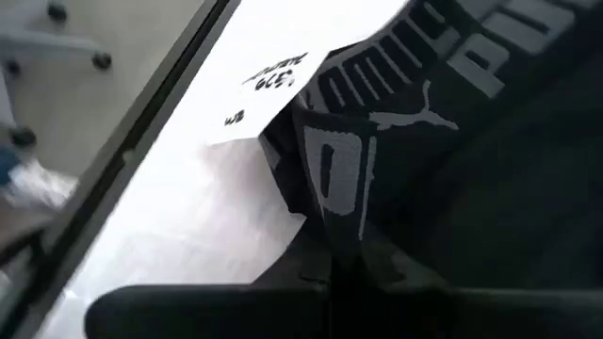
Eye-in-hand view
From this vantage point, how far off is pixel (146, 314) in centimeters? Tell me briefly.
Pixel (146, 314) appears at a camera distance of 3.5 centimeters.

From this vantage point, how far off is pixel (393, 271) in centimeters? Tell me briefly.
Pixel (393, 271) appears at a camera distance of 6.3 centimeters.

From this vantage point, how far off is pixel (300, 248) in centimeters? Tell me briefly.
Pixel (300, 248) appears at a camera distance of 7.4 centimeters.

